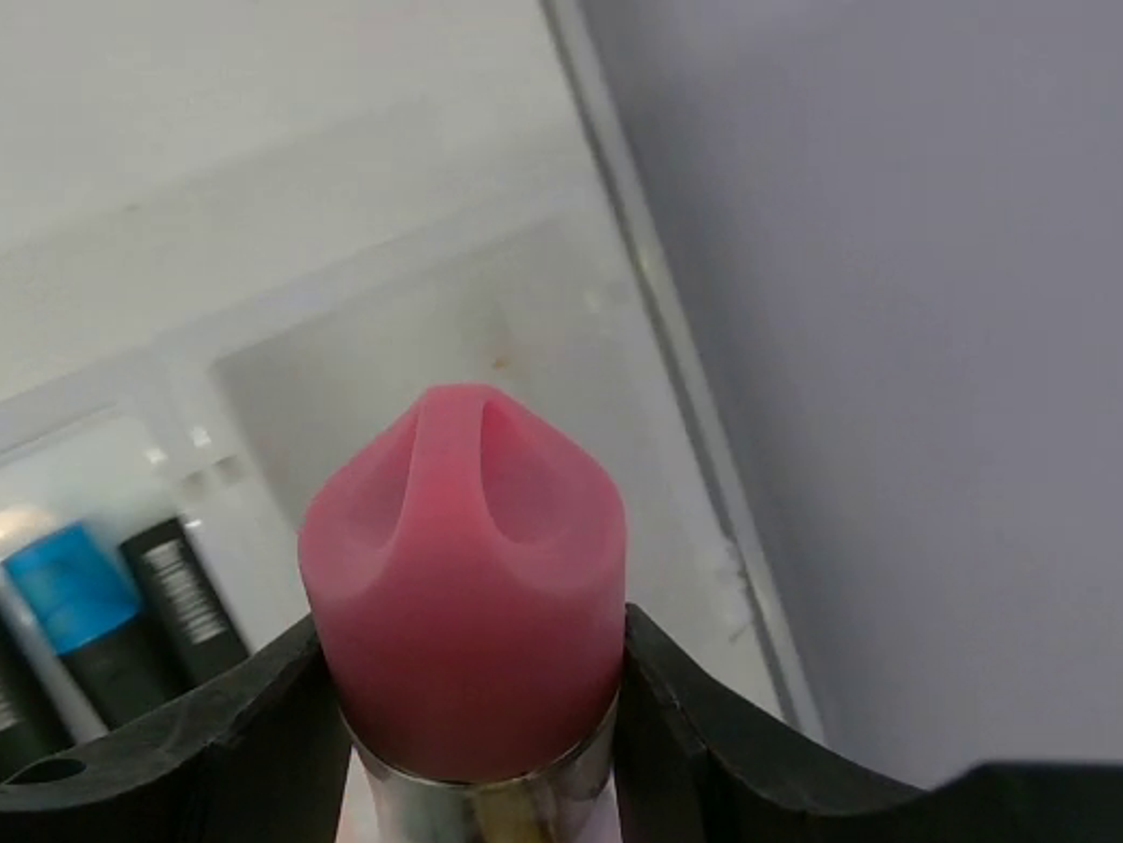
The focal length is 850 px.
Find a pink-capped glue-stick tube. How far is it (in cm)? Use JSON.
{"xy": [464, 544], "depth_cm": 9.6}
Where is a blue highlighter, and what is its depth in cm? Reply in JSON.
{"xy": [87, 609], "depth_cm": 25.0}
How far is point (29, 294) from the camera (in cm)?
25.0
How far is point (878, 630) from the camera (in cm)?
34.7
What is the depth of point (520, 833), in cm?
12.0
